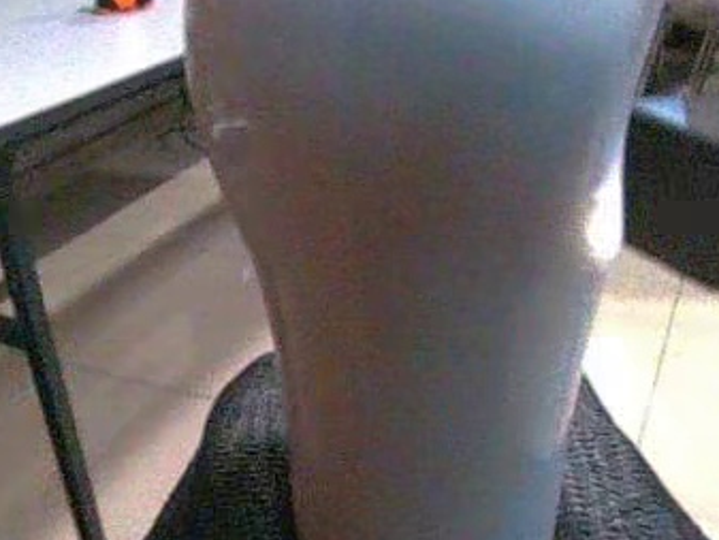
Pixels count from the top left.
Say whether pixel (244,391) sits closer to the lens than pixel (28,287) does. Yes or no?
yes
Report the depth value at pixel (370,502). Report lengths in centimeters.
about 5.7 cm
Depth to pixel (321,24), please. Report lengths in centimeters.
about 6.1 cm
How far away does pixel (617,457) sit from the point where this was shot? Report lengths in centimeters.
about 7.1 cm
Pixel (370,502) from pixel (312,35), distance? Report lengths in centimeters.
about 3.2 cm
